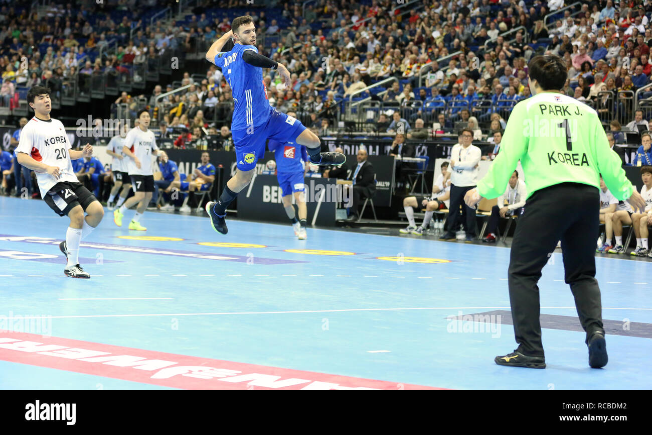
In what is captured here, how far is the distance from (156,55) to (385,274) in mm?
25345

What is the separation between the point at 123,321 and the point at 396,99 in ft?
55.5

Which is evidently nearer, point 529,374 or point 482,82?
point 529,374

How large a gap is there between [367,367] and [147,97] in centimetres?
2830

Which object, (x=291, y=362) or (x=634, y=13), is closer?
(x=291, y=362)

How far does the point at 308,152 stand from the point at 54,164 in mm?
3127

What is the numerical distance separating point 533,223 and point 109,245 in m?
8.97

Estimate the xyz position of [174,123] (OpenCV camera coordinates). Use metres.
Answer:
(-4.88, -3.02, 25.56)

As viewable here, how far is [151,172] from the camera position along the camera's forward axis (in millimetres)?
15883

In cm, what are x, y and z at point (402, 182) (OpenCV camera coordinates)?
(188, -85, 1931)

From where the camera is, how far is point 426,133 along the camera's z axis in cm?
1936

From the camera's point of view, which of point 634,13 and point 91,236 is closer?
point 91,236

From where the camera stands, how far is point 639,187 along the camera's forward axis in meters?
15.0

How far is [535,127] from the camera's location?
17.1ft

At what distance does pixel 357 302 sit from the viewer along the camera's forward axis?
7.93 meters

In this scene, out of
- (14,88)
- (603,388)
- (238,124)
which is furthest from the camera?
(14,88)

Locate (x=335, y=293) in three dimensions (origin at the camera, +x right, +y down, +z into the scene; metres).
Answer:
(0.10, 0.81, 8.48)

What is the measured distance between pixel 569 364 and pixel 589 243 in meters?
0.83

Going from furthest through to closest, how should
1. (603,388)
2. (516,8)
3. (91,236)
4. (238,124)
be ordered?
1. (516,8)
2. (91,236)
3. (238,124)
4. (603,388)

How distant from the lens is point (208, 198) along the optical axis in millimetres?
21703

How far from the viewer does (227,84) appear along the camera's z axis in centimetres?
2720

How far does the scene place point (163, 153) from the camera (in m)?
19.2

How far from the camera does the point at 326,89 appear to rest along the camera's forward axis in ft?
82.7
